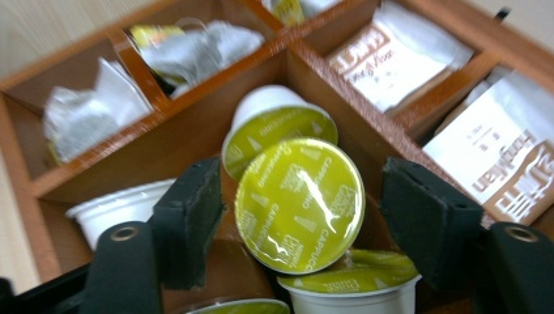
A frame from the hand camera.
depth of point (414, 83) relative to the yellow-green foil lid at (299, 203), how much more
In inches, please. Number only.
1.0
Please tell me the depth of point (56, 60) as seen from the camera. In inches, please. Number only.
5.3
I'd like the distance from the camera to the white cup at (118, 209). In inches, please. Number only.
4.0
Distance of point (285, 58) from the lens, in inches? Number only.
5.1
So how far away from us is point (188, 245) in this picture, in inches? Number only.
2.6
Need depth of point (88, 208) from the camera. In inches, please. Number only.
4.1
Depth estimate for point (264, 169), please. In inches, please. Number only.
4.4
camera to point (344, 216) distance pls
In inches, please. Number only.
4.0
